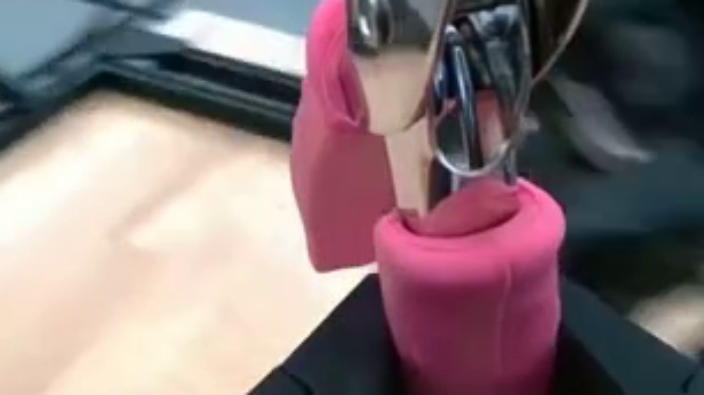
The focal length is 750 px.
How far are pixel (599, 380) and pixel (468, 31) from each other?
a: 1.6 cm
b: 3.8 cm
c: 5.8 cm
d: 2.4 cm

b

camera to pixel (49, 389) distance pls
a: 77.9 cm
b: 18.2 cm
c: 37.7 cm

c

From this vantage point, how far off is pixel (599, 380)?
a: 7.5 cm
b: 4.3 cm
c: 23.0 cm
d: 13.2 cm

a

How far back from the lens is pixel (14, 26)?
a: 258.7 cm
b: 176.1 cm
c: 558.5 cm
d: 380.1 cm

a

